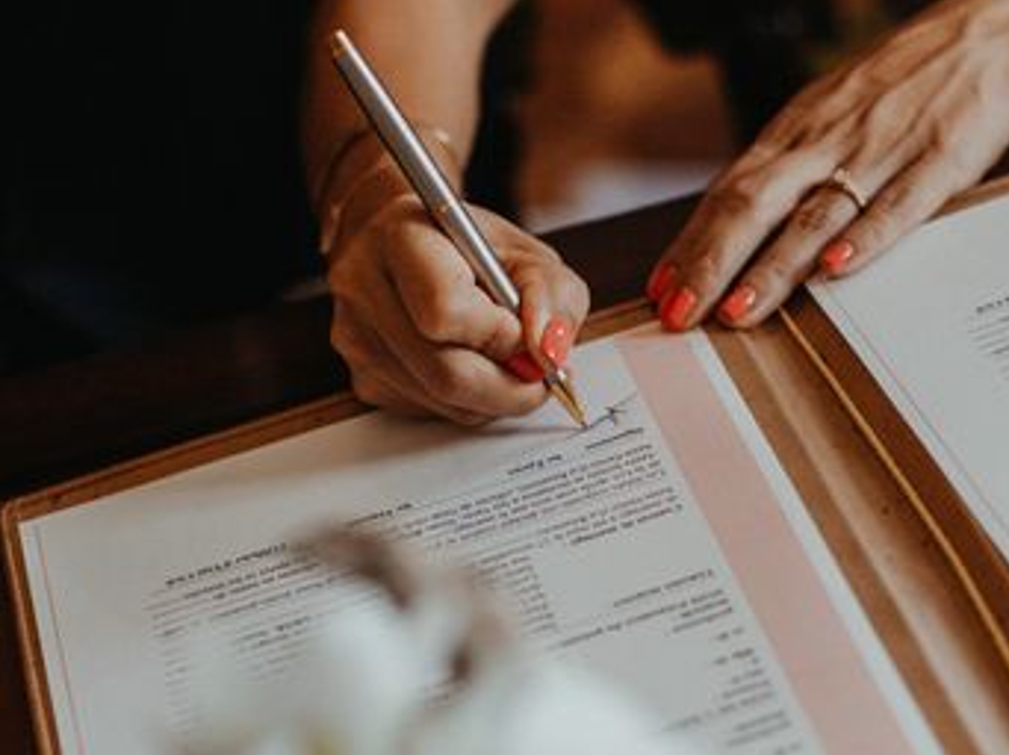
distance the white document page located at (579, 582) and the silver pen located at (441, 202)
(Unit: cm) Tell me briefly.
Around 13.1 centimeters.
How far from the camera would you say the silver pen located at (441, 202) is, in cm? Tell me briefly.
Maybe 58.7 centimeters.
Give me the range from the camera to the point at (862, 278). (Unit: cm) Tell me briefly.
Somewhere near 57.9 centimeters.
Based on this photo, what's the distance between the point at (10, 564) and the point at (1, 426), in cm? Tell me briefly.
Best guess: 6.1 centimeters.
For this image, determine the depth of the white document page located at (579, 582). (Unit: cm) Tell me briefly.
Close to 52.8 centimeters.
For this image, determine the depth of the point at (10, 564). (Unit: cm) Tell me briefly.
Depth: 56.7 centimeters.
